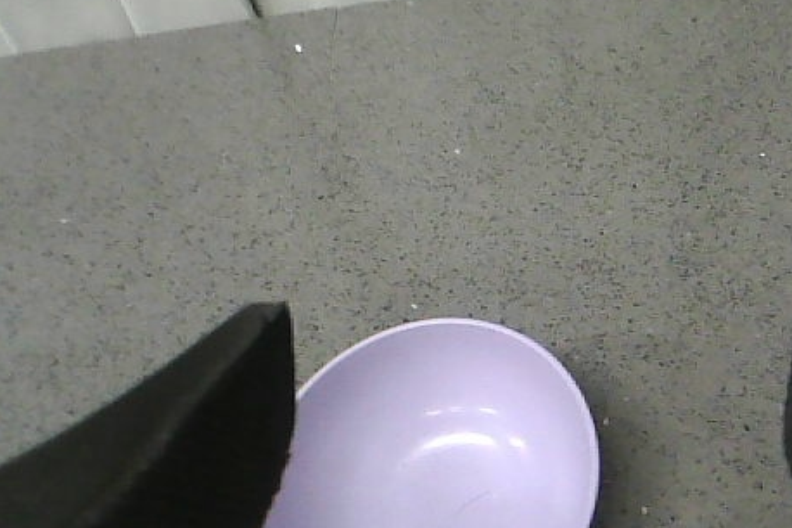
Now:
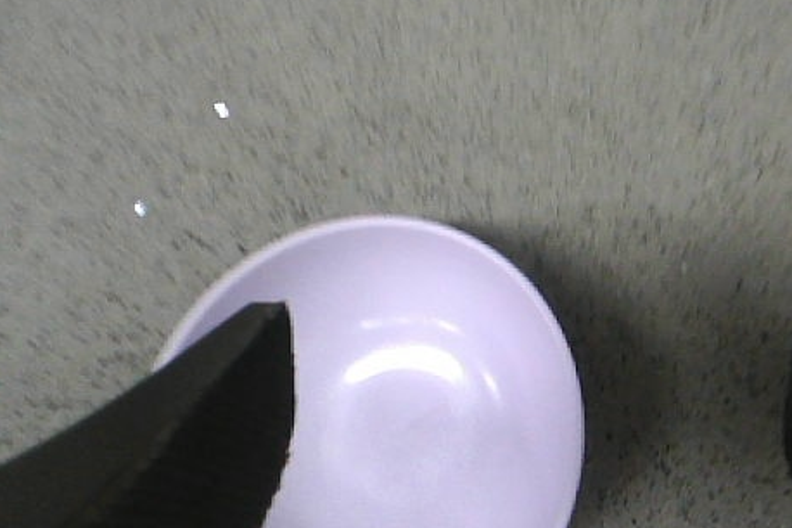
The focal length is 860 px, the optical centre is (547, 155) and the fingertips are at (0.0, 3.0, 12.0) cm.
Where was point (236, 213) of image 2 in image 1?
[319, 354]
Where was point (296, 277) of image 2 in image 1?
[371, 371]
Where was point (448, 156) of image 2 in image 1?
[488, 304]
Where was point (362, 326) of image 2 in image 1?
[424, 413]
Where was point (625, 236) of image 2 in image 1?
[630, 356]
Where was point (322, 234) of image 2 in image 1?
[390, 334]
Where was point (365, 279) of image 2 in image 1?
[426, 373]
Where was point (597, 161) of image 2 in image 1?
[605, 302]
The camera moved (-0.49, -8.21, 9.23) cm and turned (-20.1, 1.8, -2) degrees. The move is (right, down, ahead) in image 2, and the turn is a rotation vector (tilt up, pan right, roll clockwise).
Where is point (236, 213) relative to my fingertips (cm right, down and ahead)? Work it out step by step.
Same point in image 1: (319, 354)
Lens distortion: small
Without the rotation = (319, 354) rotated by (20.1, -1.8, 2) degrees = (292, 40)
Disparity in y = 40 − 213 = -173 px
Pixels from centre = 40 − 155 = -115 px
Depth = (focal length × move down − pixels from centre × move ahead) ÷ disparity = (860 × (-8.21) − (-115) × 9.23) ÷ (-173) = (-7060.6 − (-1061.45)) ÷ (-173) = -5999.15 ÷ (-173) = 34.7 cm
Right of the camera = (x − centre x) × depth ÷ focal length = (236 − 547) × 34.7 ÷ 860 = -12.5 cm
Down from the camera = (y − centre y) × depth ÷ focal length = (213 − 155) × 34.7 ÷ 860 = 2.3 cm
Offset = (right, down, depth) − fingertips = (-12.5, 2.3, 34.7) − (0.0, 3.0, 12.0) = (-12.5, -0.7, 22.7) cm
Would closing now pinch that exact spot? no
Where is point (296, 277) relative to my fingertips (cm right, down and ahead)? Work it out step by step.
Same point in image 1: (371, 371)
Lens distortion: small
Without the rotation = (371, 371) rotated by (20.1, -1.8, 2) degrees = (345, 58)
Disparity in y = 58 − 277 = -219 px
Pixels from centre = 58 − 155 = -97 px
Depth = (focal length × move down − pixels from centre × move ahead) ÷ disparity = (860 × (-8.21) − (-97) × 9.23) ÷ (-219) = (-7060.6 − (-895.31)) ÷ (-219) = -6165.29 ÷ (-219) = 28.2 cm
Right of the camera = (x − centre x) × depth ÷ focal length = (296 − 547) × 28.2 ÷ 860 = -8.2 cm
Down from the camera = (y − centre y) × depth ÷ focal length = (277 − 155) × 28.2 ÷ 860 = 4.0 cm
Offset = (right, down, depth) − fingertips = (-8.2, 4.0, 28.2) − (0.0, 3.0, 12.0) = (-8.2, 1.0, 16.2) cm
Would closing now pinch that exact spot? no
